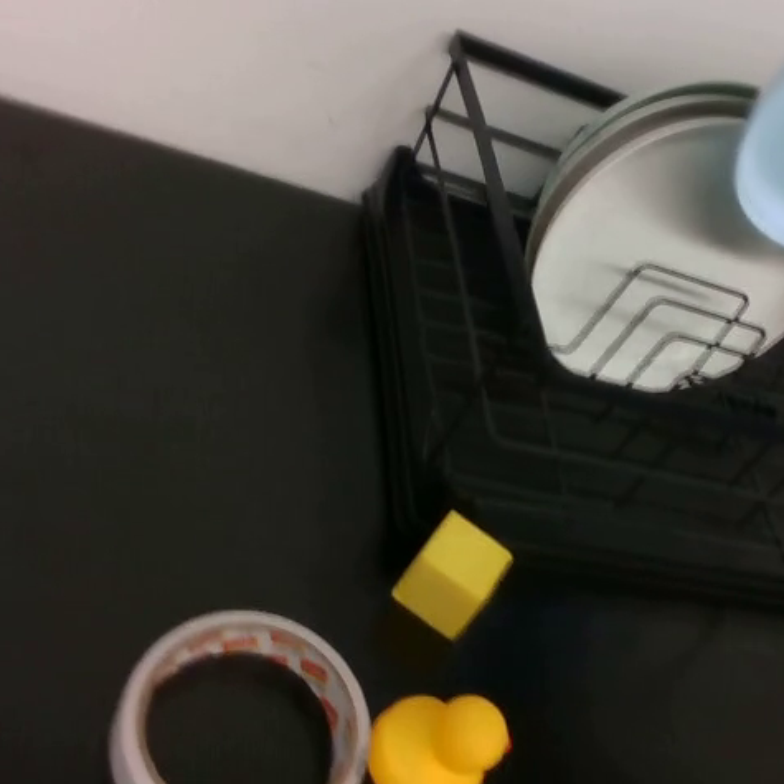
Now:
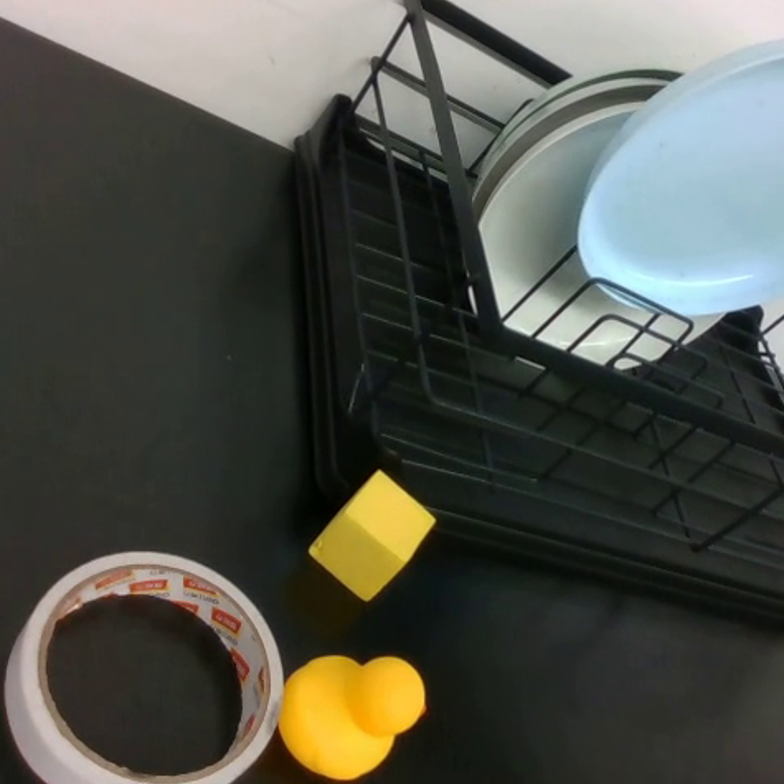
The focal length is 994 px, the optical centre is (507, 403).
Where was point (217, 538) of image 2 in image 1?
[303, 590]
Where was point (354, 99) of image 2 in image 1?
[413, 149]
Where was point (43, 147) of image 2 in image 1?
[124, 234]
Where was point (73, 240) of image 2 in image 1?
[156, 318]
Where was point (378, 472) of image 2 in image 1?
[452, 513]
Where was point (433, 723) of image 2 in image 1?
[522, 757]
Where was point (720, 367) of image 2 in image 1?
out of view
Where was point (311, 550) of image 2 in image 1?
[393, 593]
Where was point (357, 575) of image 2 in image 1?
[439, 614]
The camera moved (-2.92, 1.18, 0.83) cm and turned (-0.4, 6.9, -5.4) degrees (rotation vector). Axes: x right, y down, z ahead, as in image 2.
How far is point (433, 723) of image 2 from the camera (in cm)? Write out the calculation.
Match in image 1: (522, 757)
Lens distortion: small
Without the rotation = (522, 757) rotated by (0.4, -6.9, 5.4) degrees = (369, 746)
Shift in x = 369 - 433 = -64 px
Pixels from centre = 369 - 507 = -138 px
Depth = (focal length * move right - pixels from centre * move ahead) / shift = (994 * (-2.92) - (-138) * 0.83) / (-64) = (-2902.48 - (-114.54)) / (-64) = -2787.94 / (-64) = 43.6 cm
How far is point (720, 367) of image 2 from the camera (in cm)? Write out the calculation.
Match in image 1: out of view, so can't triangulate
Depth by eye ≈ 82.9 cm
